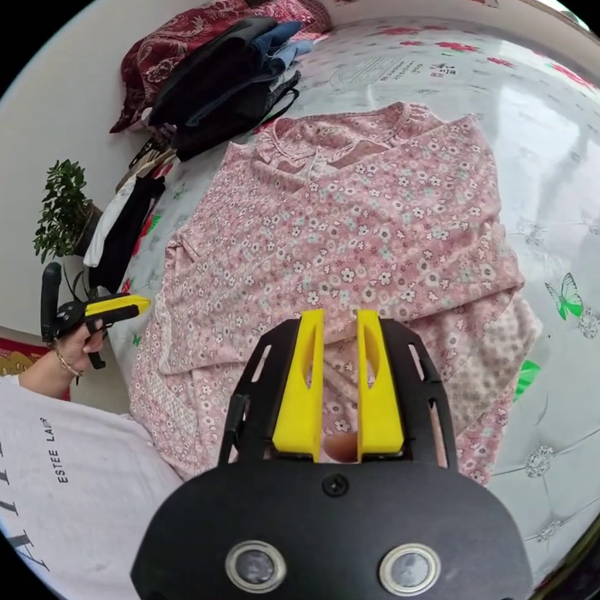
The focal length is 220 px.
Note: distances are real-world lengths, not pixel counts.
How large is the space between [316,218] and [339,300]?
98 mm

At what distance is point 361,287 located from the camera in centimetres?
18.3

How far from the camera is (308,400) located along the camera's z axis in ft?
0.228

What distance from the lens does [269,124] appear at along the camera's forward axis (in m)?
0.403

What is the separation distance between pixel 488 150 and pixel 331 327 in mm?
277

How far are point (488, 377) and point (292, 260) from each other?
0.680ft

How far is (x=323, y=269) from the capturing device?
0.207 metres

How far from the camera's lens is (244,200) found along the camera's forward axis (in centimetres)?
31.7

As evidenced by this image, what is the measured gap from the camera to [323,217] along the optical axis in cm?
22.5

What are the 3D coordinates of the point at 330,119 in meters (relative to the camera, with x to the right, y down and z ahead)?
(0.040, -0.286, 0.277)

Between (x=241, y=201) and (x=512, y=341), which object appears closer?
(x=512, y=341)

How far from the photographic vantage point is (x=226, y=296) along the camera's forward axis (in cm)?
25.9

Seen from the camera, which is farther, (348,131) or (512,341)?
(348,131)

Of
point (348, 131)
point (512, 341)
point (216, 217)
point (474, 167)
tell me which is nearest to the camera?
point (512, 341)

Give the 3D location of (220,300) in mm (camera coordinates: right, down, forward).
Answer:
(-99, 0, 263)

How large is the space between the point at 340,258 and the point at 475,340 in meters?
0.136

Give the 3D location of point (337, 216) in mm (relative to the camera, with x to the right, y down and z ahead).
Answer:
(37, -88, 217)

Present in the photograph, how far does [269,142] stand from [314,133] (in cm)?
8.1

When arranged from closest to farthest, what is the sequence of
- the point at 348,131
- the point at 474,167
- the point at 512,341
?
the point at 512,341 < the point at 474,167 < the point at 348,131

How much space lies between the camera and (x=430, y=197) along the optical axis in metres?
0.182

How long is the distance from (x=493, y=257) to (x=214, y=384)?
1.023ft

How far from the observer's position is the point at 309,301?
0.205 meters
